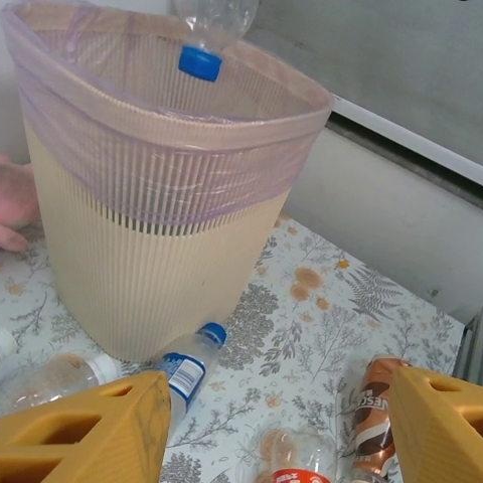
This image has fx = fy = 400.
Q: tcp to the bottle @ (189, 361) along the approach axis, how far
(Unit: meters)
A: 0.236 m.
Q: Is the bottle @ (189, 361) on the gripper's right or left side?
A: Left.
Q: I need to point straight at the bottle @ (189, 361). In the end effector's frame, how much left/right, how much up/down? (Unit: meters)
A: 0.086 m to the left, 0.207 m down.
